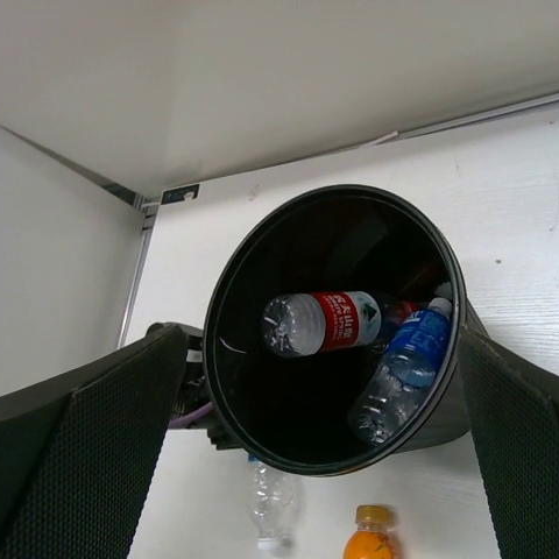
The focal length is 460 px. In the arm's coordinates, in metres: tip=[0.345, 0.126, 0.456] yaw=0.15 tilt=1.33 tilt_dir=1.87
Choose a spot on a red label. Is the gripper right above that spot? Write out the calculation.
Red label: at (340, 311)
Where the gripper would land: (529, 437)
Error right in the image ≈ -0.142 m
Error up in the image ≈ 0.117 m
Image right, in the arm's axes = (cos(yaw), sin(yaw)) = (cos(0.15), sin(0.15)) = (0.989, 0.149)
Image up, in the arm's axes = (-sin(yaw), cos(yaw)) = (-0.149, 0.989)
Move = error right × image right + error up × image up = -0.142 × (0.989, 0.149) + 0.117 × (-0.149, 0.989) = (-0.158, 0.095) m
New position = tip + move = (0.345, 0.126) + (-0.158, 0.095) = (0.187, 0.221) m
Distance to move = √((-0.158)² + 0.095²) = 0.184 m
Lined up (within 0.02 m)? 0.184 ≥ 0.02, so no
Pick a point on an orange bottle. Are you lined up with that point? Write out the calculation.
Orange bottle: at (370, 542)
Where the gripper would land: (529, 437)
Error right in the image ≈ -0.173 m
Error up in the image ≈ -0.108 m
Image right, in the arm's axes = (cos(yaw), sin(yaw)) = (cos(0.15), sin(0.15)) = (0.989, 0.149)
Image up, in the arm's axes = (-sin(yaw), cos(yaw)) = (-0.149, 0.989)
Move = error right × image right + error up × image up = -0.173 × (0.989, 0.149) + (-0.108) × (-0.149, 0.989) = (-0.155, -0.133) m
New position = tip + move = (0.345, 0.126) + (-0.155, -0.133) = (0.190, -0.007) m
Distance to move = √((-0.155)² + (-0.133)²) = 0.204 m
Lined up (within 0.02 m)? 0.204 ≥ 0.02, so no
